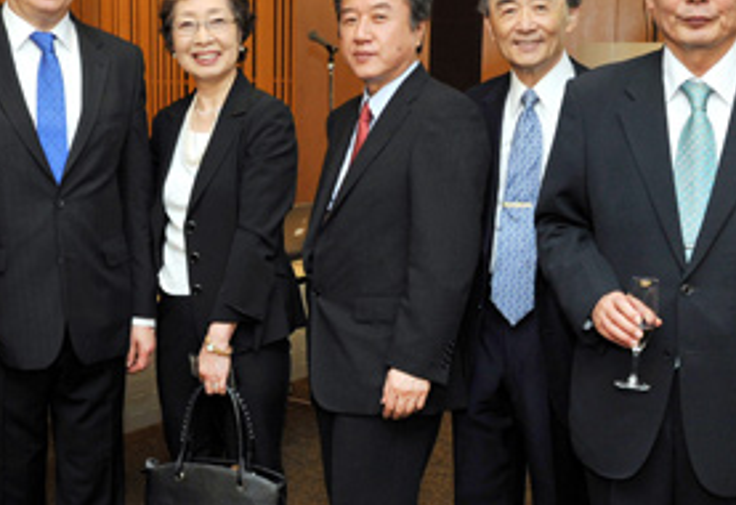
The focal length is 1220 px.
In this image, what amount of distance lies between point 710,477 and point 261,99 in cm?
147

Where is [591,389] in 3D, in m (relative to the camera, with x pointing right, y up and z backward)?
(0.49, -0.30, -2.73)

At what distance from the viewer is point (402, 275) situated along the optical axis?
286cm

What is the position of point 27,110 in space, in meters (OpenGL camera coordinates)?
(-0.84, 0.35, -2.99)

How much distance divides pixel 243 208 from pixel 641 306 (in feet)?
3.67

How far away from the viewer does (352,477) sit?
2931 mm

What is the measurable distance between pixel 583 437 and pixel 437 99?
84 cm

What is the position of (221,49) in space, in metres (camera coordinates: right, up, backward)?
(-0.38, 0.53, -3.20)

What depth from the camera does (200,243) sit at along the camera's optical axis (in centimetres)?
322

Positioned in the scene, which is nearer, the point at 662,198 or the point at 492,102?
the point at 662,198

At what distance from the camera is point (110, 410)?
3242 mm

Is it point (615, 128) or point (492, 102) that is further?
point (492, 102)

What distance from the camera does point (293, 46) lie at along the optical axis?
1041 centimetres

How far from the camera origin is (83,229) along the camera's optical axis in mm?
3041

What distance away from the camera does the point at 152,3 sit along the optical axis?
39.3ft

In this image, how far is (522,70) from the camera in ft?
10.6

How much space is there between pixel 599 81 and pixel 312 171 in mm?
7209

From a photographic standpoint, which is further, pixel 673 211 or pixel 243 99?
pixel 243 99

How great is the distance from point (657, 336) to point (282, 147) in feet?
3.70

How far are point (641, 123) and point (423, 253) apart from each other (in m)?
0.54

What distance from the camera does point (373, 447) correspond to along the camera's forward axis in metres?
2.92
